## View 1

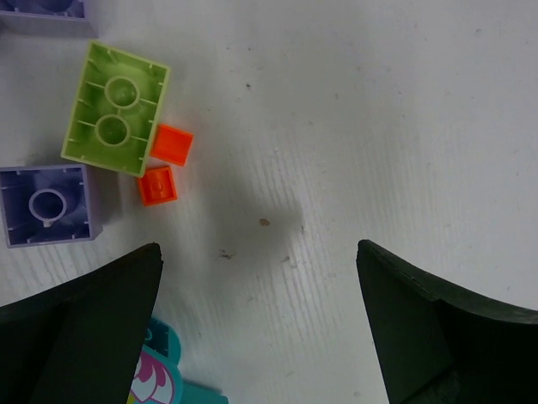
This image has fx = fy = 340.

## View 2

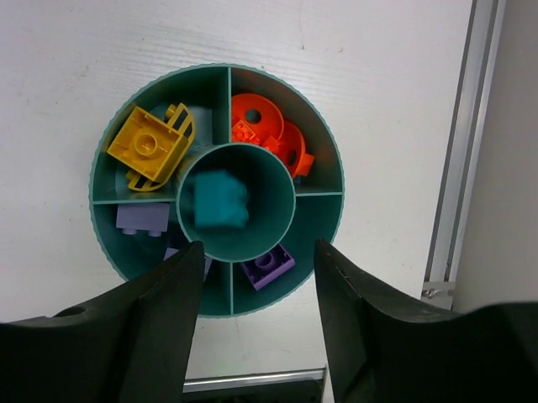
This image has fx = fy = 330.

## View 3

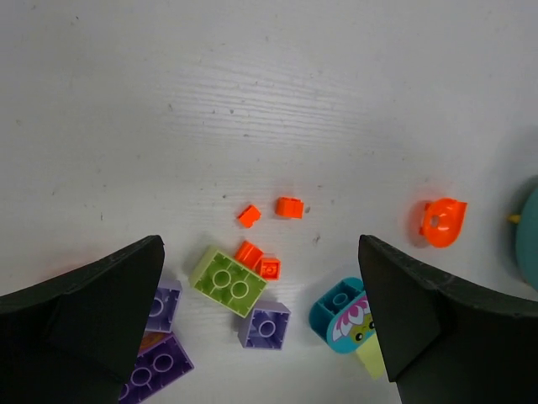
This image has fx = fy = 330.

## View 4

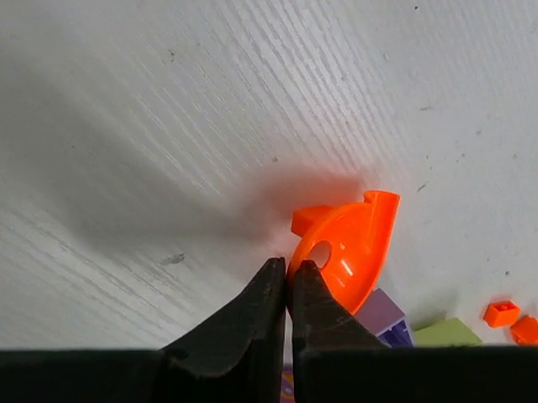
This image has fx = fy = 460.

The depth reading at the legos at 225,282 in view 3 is twenty-three centimetres.
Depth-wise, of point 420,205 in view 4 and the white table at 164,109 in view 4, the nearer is the white table at 164,109 in view 4.
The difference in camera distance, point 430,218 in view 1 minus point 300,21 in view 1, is four centimetres.
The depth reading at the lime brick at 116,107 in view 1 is fourteen centimetres.
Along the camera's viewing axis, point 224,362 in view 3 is twenty-six centimetres out.
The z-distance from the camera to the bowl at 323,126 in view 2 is twenty-one centimetres.
